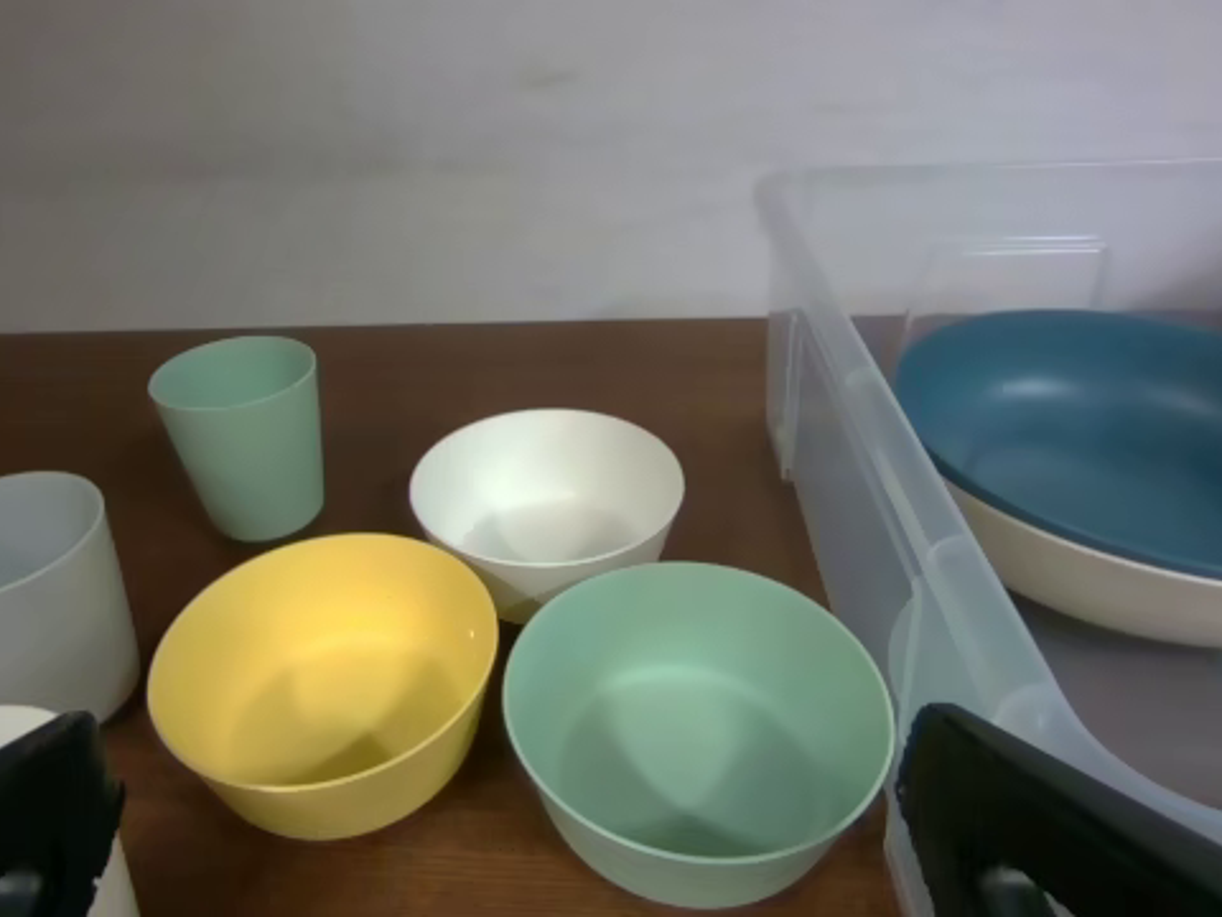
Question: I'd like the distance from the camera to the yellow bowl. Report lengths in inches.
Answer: 12.2 in

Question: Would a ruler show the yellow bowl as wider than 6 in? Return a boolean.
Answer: false

